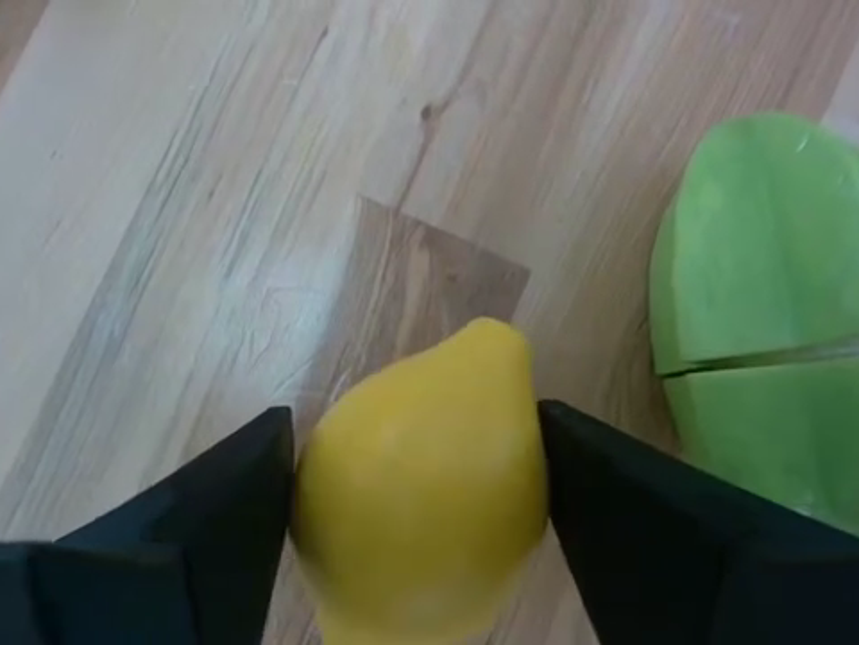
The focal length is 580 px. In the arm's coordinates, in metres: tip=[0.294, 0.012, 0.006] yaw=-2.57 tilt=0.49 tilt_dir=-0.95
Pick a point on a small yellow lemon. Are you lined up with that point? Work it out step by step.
Small yellow lemon: pixel (423, 484)
Going straight down, the gripper lands at: (411, 429)
Gap right in the picture ≈ 0.001 m
Gap up in the picture ≈ -0.008 m
Picture right, in the arm's axes = (cos(yaw), sin(yaw)) = (cos(-2.57), sin(-2.57)) = (-0.841, -0.541)
Picture up, in the arm's axes = (-sin(yaw), cos(yaw)) = (0.541, -0.841)
Move = gap right · picture right + gap up · picture up = 0.001 · (-0.841, -0.541) + (-0.008) · (0.541, -0.841) = (-0.005, 0.006) m
Target = tip + move = (0.294, 0.012) + (-0.005, 0.006) = (0.289, 0.018) m
Length of the move = √((-0.005)² + 0.006²) = 0.008 m
Lined up (within 0.02 m)? 0.008 < 0.02, so yes
